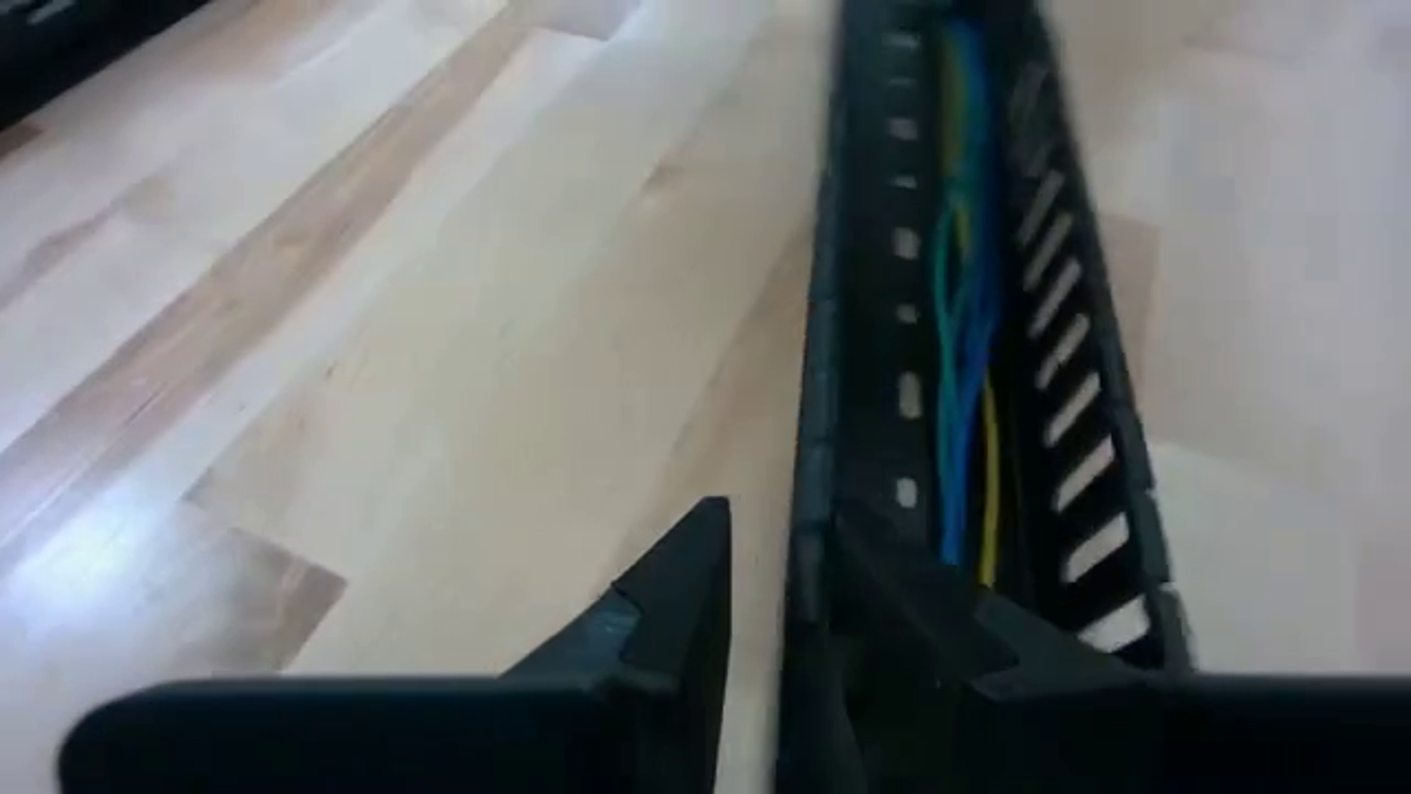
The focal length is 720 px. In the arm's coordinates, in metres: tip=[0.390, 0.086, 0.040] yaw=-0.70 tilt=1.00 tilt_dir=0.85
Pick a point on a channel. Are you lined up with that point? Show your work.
Channel: at (878, 398)
Going straight down, the gripper lands at: (759, 623)
Gap right in the picture ≈ 0.028 m
Gap up in the picture ≈ 0.046 m
Picture right, in the arm's axes = (cos(yaw), sin(yaw)) = (cos(-0.70), sin(-0.70)) = (0.765, -0.644)
Picture up, in the arm's axes = (-sin(yaw), cos(yaw)) = (0.644, 0.765)
Move = gap right · picture right + gap up · picture up = 0.028 · (0.765, -0.644) + 0.046 · (0.644, 0.765) = (0.051, 0.017) m
Target = tip + move = (0.390, 0.086) + (0.051, 0.017) = (0.441, 0.103) m
Distance to move = √(0.051² + 0.017²) = 0.054 m
Lined up (within 0.02 m)? 0.054 ≥ 0.02, so no
